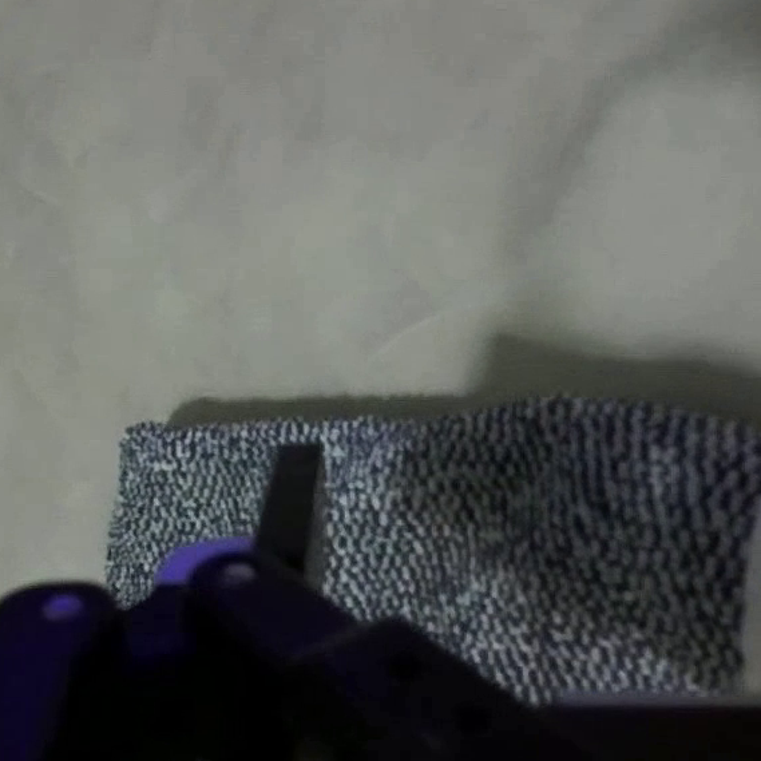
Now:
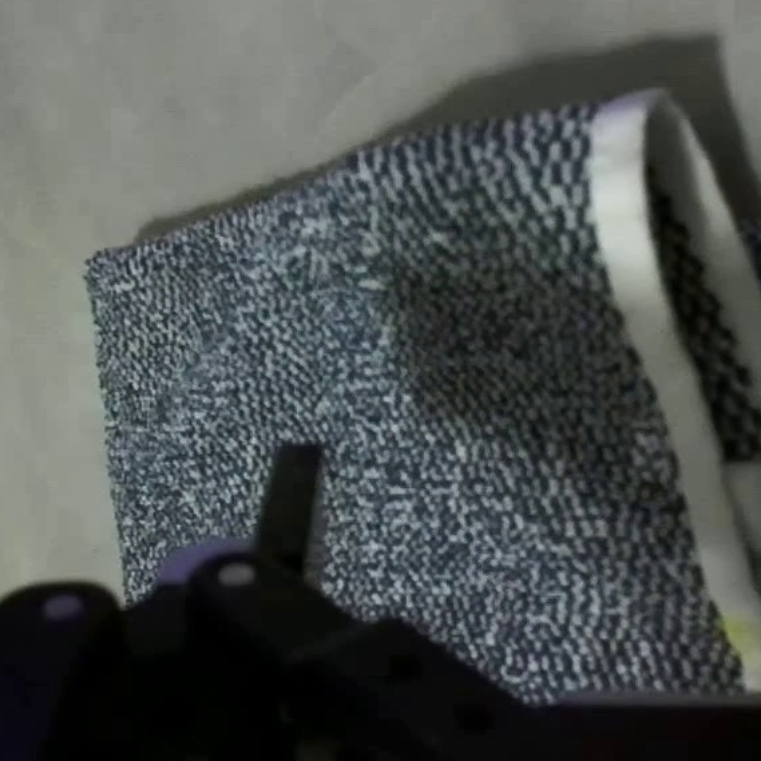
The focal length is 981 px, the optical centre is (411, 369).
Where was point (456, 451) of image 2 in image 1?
hidden
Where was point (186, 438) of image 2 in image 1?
hidden
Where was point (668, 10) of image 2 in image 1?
[739, 320]
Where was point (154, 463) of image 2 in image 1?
hidden
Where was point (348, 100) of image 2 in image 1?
[407, 334]
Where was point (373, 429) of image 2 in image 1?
hidden
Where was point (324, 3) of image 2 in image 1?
[399, 241]
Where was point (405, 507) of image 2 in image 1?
out of view
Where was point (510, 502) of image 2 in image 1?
out of view
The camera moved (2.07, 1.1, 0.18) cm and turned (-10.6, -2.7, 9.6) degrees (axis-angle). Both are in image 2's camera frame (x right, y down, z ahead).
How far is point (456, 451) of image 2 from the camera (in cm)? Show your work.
In image 1: hidden, so can't triangulate
Depth ≈ 20.1 cm
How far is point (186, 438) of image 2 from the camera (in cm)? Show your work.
In image 1: hidden, so can't triangulate
Depth ≈ 26.4 cm
